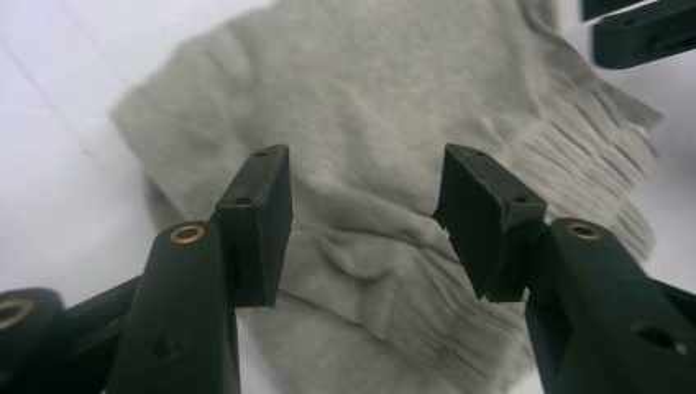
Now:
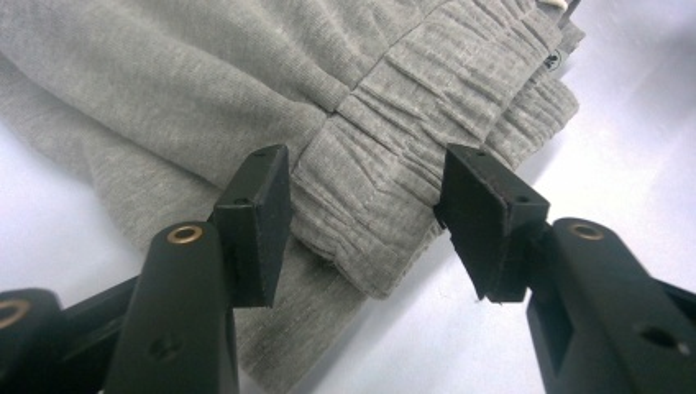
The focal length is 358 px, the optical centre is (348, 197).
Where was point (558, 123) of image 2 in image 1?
hidden
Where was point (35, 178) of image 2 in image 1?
hidden
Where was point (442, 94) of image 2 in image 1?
hidden
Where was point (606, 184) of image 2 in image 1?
hidden
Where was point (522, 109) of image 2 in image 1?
hidden
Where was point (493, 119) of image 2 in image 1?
hidden
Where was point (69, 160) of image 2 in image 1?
hidden
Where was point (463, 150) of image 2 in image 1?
on the gripper
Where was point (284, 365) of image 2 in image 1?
out of view
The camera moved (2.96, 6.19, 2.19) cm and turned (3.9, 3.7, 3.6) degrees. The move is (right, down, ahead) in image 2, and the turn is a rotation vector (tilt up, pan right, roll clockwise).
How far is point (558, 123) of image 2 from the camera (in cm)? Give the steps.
In image 1: hidden, so can't triangulate
Depth by eye ≈ 13.3 cm
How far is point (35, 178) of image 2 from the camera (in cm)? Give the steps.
In image 1: hidden, so can't triangulate
Depth by eye ≈ 11.3 cm
